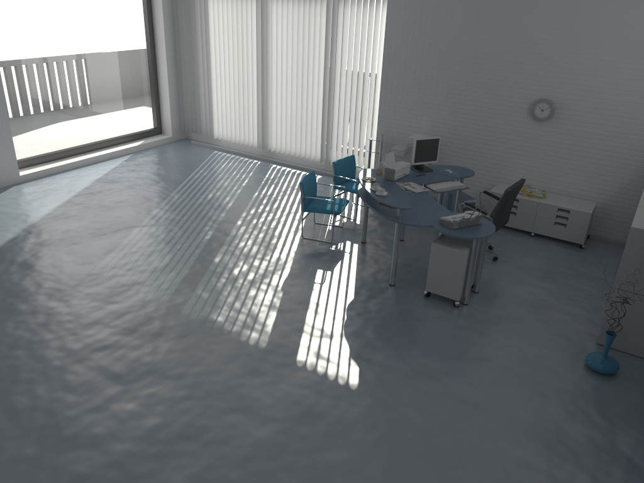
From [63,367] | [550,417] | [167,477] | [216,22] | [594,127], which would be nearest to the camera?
[167,477]

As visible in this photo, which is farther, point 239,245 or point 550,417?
point 239,245

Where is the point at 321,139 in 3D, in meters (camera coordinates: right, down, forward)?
(-0.01, -1.63, 8.95)

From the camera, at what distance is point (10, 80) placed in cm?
801

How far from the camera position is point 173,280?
575 cm

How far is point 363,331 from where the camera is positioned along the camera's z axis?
5038 millimetres

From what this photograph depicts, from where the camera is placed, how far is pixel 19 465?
353 centimetres

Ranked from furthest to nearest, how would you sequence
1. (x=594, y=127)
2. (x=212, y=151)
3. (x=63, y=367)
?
(x=212, y=151) > (x=594, y=127) > (x=63, y=367)

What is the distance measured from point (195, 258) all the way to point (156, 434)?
267 cm

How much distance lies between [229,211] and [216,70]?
3.38m

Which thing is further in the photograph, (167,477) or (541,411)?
(541,411)

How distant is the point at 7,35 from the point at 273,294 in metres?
5.66

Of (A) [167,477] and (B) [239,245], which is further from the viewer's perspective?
(B) [239,245]

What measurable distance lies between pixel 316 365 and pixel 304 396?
396 millimetres

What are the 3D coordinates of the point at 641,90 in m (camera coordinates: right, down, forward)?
(3.63, -1.71, 6.35)

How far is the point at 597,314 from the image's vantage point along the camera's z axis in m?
5.47

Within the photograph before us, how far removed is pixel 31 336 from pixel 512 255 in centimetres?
514

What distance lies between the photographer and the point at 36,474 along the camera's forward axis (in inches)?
137

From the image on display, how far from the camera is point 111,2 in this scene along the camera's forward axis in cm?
905

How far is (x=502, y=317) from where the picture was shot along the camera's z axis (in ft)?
17.5

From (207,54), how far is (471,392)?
758cm

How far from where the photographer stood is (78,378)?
430cm

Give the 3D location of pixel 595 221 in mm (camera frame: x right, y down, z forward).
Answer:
(3475, -260, 7092)
